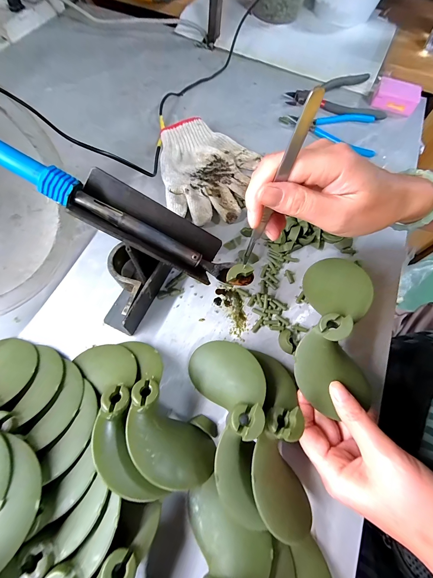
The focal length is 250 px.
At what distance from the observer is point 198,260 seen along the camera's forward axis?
0.809 feet

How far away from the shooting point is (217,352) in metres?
0.27

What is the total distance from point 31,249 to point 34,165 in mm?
117

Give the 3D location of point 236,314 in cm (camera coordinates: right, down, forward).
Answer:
(2.3, 3.0, 30.0)

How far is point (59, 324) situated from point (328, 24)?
2.685ft

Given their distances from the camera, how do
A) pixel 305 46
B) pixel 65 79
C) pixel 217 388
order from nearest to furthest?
1. pixel 217 388
2. pixel 65 79
3. pixel 305 46

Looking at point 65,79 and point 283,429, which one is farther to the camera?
point 65,79

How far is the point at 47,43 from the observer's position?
52.9 cm

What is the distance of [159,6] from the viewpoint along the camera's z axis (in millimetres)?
593

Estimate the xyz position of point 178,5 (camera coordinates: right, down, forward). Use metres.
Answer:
(-0.088, -0.663, 0.595)

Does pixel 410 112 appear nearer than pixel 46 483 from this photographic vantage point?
No

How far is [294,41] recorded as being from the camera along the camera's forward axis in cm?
54.1

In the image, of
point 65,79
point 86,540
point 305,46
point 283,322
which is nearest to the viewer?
point 86,540

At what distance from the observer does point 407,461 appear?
0.18 m

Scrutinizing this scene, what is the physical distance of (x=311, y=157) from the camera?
0.549 ft

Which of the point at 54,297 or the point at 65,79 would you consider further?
the point at 65,79

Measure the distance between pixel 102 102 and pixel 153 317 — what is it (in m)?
0.42

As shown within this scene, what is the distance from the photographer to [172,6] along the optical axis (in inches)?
23.62

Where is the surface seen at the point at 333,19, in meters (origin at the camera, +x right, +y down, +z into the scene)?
(0.258, -0.595, 0.563)

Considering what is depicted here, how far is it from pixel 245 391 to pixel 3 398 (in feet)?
0.70

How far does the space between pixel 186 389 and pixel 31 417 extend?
136mm

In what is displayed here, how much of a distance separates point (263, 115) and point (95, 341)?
0.46 m

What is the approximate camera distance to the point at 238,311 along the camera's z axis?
302 mm
